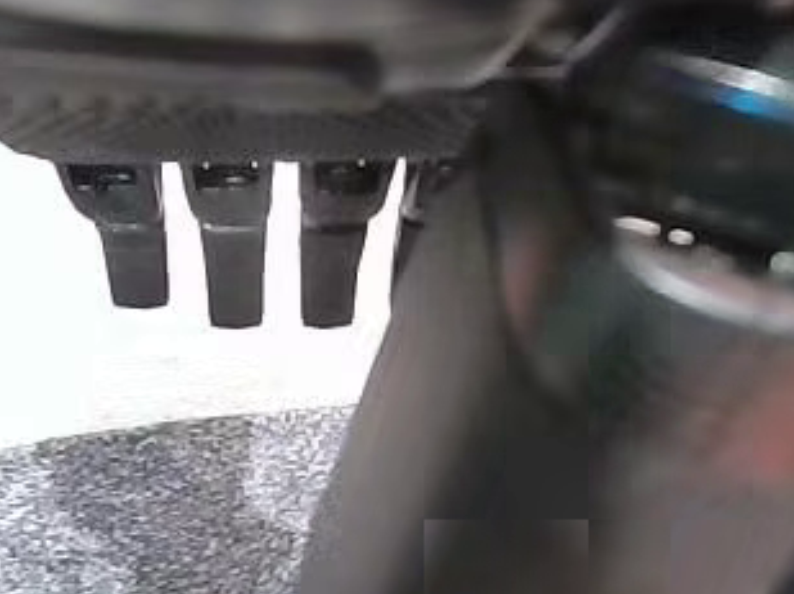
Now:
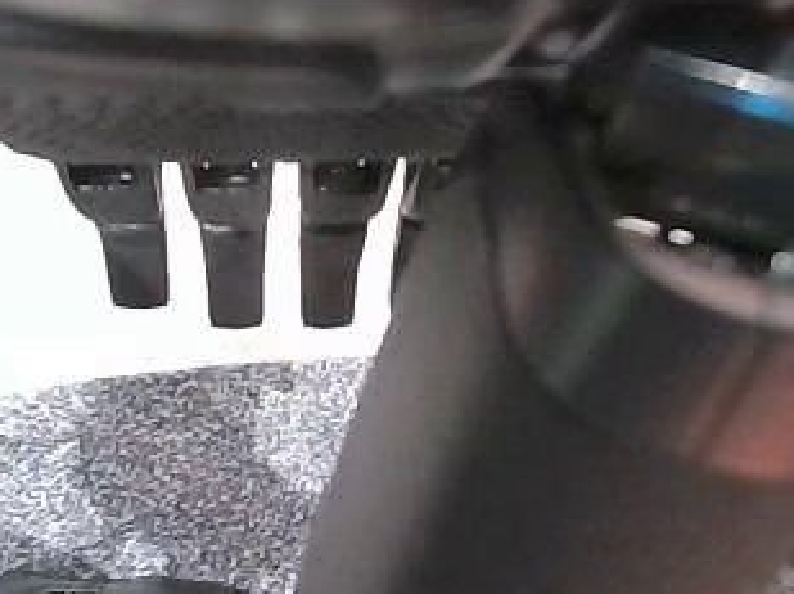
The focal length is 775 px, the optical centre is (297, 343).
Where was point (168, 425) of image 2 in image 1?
[127, 485]
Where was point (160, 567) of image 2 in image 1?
out of view
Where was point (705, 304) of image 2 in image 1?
on the gripper
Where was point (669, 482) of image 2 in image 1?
on the gripper
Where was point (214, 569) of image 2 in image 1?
out of view
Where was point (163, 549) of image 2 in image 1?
out of view
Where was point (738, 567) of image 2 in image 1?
on the gripper
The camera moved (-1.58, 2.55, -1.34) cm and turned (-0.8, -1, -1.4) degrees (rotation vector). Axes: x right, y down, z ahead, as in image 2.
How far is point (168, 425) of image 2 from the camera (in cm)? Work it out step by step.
Match in image 1: (127, 485)
Lens distortion: small
Without the rotation = (127, 485) rotated by (0.8, 1, 1.4) degrees = (138, 469)
Disparity in y = 469 - 425 = 44 px
Pixels from centre = 469 - 343 = 126 px
Depth = (focal length * move down - pixels from centre * move ahead) / disparity = (775 * 2.55 - 126 * (-1.34)) / 44 = (1976.25 - (-168.84)) / 44 = 2145.09 / 44 = 48.8 cm
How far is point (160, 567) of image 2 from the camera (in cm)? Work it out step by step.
Match in image 1: out of view, so can't triangulate
Depth ~ 47.5 cm
